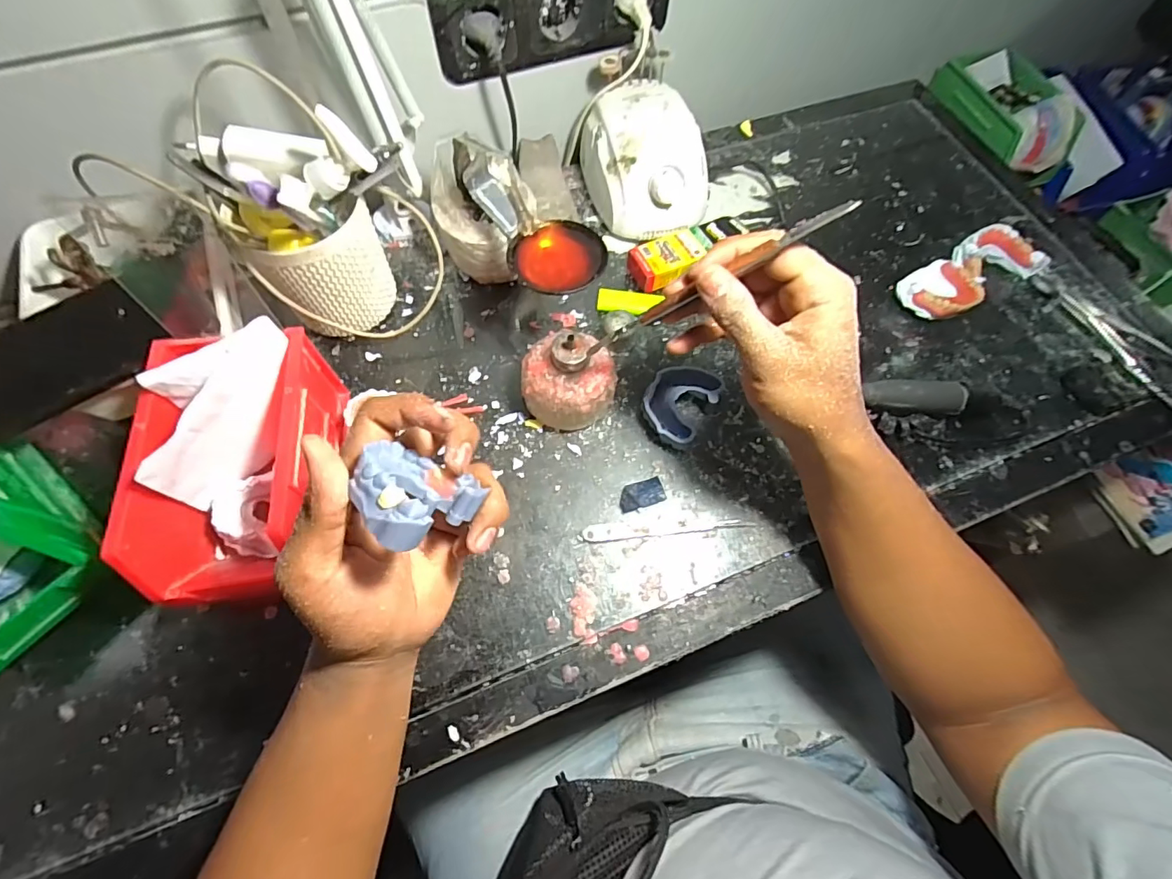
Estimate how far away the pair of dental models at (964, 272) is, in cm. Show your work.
Endpoints: (901, 305), (1030, 242)
Real size ~ 13.9 cm
Size in the image = sqrt((1030 - 901)**2 + (305 - 242)**2) = 144 px
Focal length ~ 510 px
Distance from the camera = focal length * real size / size in the image = 510 * 13.9 / 144 = 49.2 cm
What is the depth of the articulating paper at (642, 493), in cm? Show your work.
Endpoints: (619, 502), (664, 487)
Real size ~ 3.7 cm
Size in the image = sqrt((664 - 619)**2 + (502 - 487)**2) = 47 px
Distance from the camera = focal length * real size / size in the image = 510 * 3.7 / 47 = 40.1 cm
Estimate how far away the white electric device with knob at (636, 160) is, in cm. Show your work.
Endpoints: (643, 79), (643, 241)
Real size ~ 16.0 cm
Size in the image = 241 - 79 = 162 px
Distance from the camera = focal length * real size / size in the image = 510 * 16.0 / 162 = 50.4 cm
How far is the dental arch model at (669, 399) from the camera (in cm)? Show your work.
Endpoints: (706, 371), (662, 442)
Real size ~ 7.0 cm
Size in the image = sqrt((706 - 662)**2 + (442 - 371)**2) = 84 px
Distance from the camera = focal length * real size / size in the image = 510 * 7.0 / 84 = 42.5 cm
